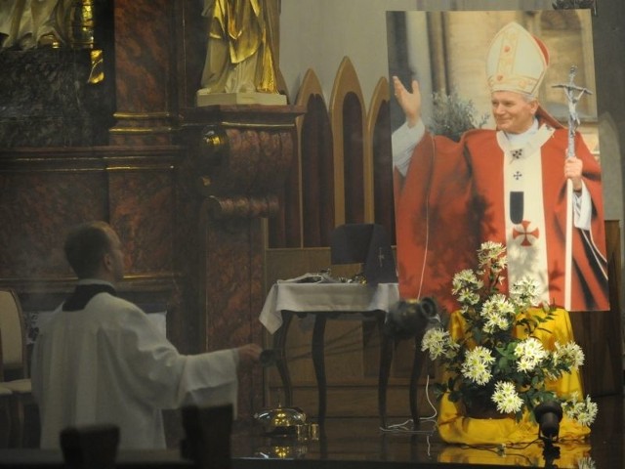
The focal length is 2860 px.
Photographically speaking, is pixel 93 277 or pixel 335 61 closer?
pixel 93 277

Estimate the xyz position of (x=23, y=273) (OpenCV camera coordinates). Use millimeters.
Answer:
(-1403, 187, 13906)

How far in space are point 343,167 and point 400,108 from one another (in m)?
1.83

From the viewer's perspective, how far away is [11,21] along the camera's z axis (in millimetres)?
14172

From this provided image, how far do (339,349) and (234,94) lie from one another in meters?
1.52

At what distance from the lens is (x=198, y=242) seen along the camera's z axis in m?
14.1

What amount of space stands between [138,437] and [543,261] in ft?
7.84

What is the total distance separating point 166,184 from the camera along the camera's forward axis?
1417 cm

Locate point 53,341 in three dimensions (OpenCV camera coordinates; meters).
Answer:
(-1.02, 0.42, 11.30)

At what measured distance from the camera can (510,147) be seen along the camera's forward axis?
1295 cm

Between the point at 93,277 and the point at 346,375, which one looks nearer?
the point at 93,277

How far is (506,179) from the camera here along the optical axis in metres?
12.9

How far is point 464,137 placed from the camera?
42.6ft

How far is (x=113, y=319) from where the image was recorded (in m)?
11.0

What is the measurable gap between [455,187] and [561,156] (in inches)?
19.6

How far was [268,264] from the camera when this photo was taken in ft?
47.2

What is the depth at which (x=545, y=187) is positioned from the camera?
12.8 metres

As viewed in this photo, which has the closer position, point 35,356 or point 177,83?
point 35,356

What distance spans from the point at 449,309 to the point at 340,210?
1966 mm

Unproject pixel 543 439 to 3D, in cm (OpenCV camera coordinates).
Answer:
(98, 87, 1216)

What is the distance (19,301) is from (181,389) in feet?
7.92
